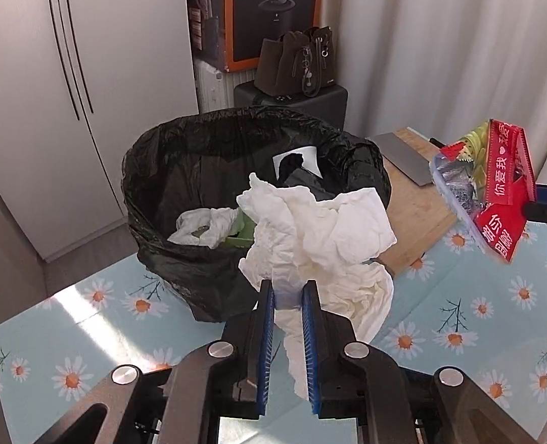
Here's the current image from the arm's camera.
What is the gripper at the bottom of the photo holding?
It is holding a crumpled white tissue between its jaws.
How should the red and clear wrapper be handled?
Pinch it gently by a folded part, since it is thin and flexible and could slip or tear.
Tell me the distance from the camera to the black plastic bag seen at [185, 187]. Give it in millimetres.
409 mm
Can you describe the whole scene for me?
A table covered with a light blue, daisy-patterned cloth holds an open container lined with a black plastic bag, with some crumpled items inside. Robot gripper jaws reach in from the bottom, and a red and clear wrapper with Chinese characters is at the right. White cabinet doors, a pale curtain and a dark handbag are in the background.
